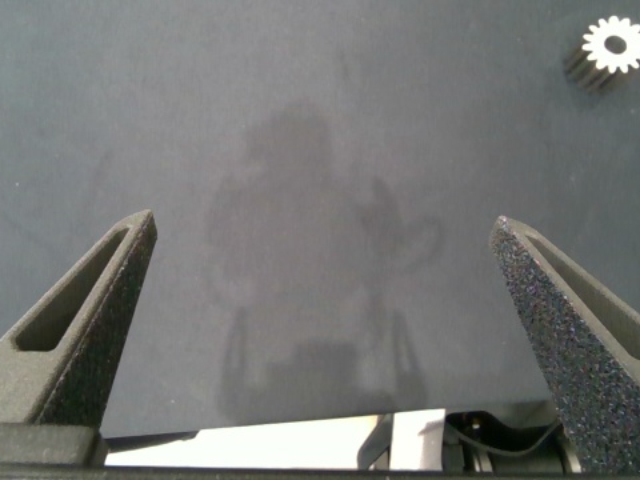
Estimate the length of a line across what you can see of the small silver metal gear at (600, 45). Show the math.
True size ≈ 3.7 cm
Edge pixels: (590, 30), (621, 73)
Size in the image = √((621 - 590)² + (73 - 30)²) = 53 px
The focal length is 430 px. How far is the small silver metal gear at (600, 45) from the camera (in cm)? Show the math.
Distance from the camera = focal length × true size / size in the image = 430 × 3.7 / 53 = 30.0 cm
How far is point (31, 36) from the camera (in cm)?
35.5
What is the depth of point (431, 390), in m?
0.29
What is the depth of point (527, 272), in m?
0.11
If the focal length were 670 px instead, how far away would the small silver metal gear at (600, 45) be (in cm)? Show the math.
Distance from the camera = focal length × true size / size in the image = 670 × 3.7 / 53 = 46.8 cm
